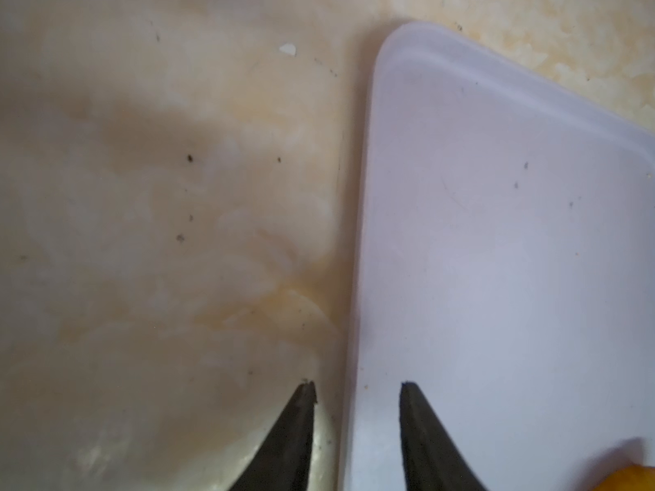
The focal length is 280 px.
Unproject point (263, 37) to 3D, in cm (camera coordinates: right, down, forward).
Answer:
(-2.5, -8.0, 11.5)

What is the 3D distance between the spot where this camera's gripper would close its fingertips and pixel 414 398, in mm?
21

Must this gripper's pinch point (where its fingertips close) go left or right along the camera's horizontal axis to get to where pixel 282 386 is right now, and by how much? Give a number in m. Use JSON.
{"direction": "left", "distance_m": 0.027}

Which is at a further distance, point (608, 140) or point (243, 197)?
point (608, 140)

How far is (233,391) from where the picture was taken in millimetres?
108

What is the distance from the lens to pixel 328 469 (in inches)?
4.56

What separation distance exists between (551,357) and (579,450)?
0.061m

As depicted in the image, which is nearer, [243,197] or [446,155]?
[243,197]

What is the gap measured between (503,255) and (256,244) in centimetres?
12.9

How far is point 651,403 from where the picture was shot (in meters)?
0.179

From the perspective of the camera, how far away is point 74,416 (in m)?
0.095

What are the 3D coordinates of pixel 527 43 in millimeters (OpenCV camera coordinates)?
(125, -119, 158)

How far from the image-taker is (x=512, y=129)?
0.485ft

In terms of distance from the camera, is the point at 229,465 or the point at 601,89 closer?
the point at 229,465

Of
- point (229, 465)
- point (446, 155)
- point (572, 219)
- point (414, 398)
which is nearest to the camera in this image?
point (414, 398)

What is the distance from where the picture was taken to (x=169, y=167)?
4.13 inches

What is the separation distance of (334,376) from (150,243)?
3.32 inches

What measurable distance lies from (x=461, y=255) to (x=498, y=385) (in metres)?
0.070

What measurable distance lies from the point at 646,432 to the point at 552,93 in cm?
23.6

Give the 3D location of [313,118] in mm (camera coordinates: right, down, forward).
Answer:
(-5, -51, 119)

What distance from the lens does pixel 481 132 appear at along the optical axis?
140mm

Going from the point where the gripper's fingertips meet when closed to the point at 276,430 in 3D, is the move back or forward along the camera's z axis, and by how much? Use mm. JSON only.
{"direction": "back", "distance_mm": 20}

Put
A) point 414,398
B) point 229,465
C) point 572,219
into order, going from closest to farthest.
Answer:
point 414,398 < point 229,465 < point 572,219

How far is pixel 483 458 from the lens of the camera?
0.136 m

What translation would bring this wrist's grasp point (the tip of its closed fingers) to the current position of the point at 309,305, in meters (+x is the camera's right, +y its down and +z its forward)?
(-0.017, -0.027, 0.022)

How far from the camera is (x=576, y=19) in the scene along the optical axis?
174 mm

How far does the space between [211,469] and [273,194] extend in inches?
3.82
